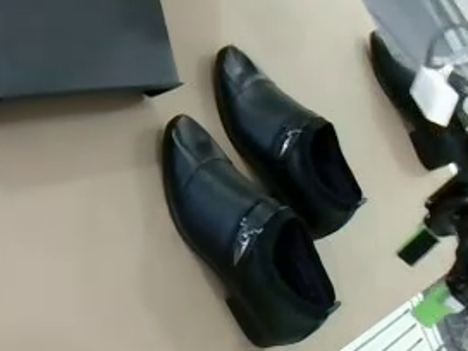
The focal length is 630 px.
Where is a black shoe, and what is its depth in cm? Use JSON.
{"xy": [252, 241], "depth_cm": 60.0}
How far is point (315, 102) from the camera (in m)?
0.886
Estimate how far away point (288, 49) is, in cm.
89.0
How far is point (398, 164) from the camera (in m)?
0.971
